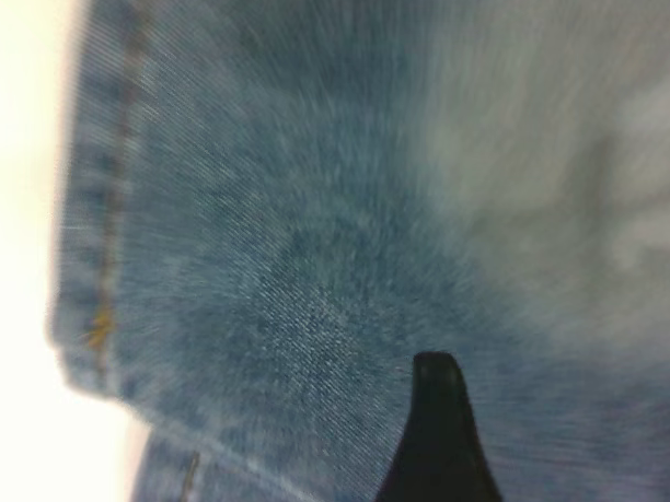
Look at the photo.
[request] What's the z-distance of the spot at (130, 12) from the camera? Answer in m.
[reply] 0.180 m.
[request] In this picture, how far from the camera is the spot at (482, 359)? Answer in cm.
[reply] 18.9 cm.
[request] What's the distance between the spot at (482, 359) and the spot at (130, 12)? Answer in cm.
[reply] 13.4 cm.
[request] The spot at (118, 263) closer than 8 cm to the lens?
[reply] No.
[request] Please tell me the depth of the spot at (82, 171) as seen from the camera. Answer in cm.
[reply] 18.8 cm.
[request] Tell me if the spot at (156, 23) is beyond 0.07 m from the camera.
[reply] Yes.
